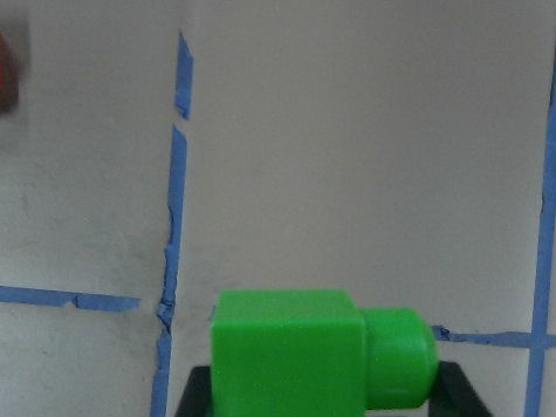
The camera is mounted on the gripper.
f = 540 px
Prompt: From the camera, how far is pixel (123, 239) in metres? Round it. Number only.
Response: 0.34

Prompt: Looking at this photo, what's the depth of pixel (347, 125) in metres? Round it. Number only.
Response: 0.34

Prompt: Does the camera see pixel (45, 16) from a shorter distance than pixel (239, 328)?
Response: No

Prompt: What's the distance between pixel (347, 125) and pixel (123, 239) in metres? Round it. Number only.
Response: 0.16

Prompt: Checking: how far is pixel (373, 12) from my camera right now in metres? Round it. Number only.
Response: 0.34

